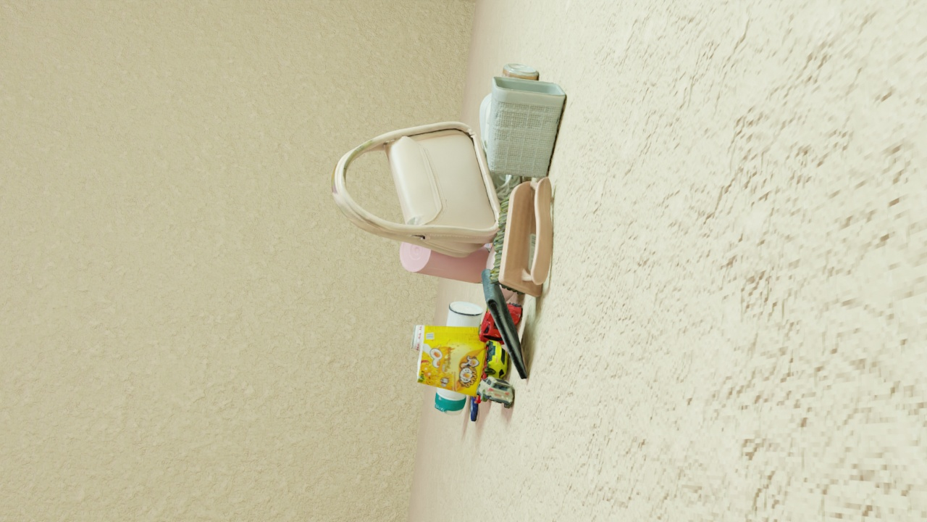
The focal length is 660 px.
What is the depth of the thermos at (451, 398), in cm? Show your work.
Edges: (466, 301), (447, 413)
Real span across the view ≈ 22.2 cm
Span in pixels = √((466 - 447)² + (413 - 301)²) = 114 px
Distance = focal length × real span / span in pixels = 660 × 22.2 / 114 = 128.5 cm
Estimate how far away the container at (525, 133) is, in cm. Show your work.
Edges: (527, 79), (527, 177)
Real span across the view ≈ 13.0 cm
Span in pixels = 177 - 79 = 98 px
Distance = focal length × real span / span in pixels = 660 × 13.0 / 98 = 87.6 cm
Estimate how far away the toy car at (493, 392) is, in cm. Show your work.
Edges: (478, 387), (514, 397)
Real span across the view ≈ 5.3 cm
Span in pixels = √((514 - 478)² + (397 - 387)²) = 37 px
Distance = focal length × real span / span in pixels = 660 × 5.3 / 37 = 94.5 cm
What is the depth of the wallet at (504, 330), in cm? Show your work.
Edges: (483, 270), (525, 379)
Real span across the view ≈ 14.7 cm
Span in pixels = √((525 - 483)² + (379 - 270)²) = 117 px
Distance = focal length × real span / span in pixels = 660 × 14.7 / 117 = 82.9 cm
